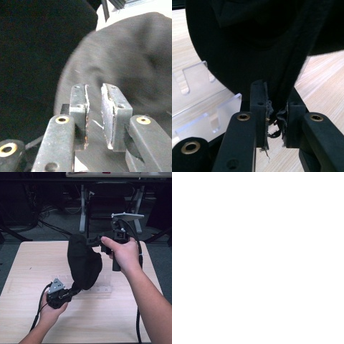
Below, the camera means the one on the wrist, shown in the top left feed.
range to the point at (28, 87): 118.6 centimeters
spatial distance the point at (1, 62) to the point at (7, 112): 36.3 centimeters
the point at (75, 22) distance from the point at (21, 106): 85.1 centimeters
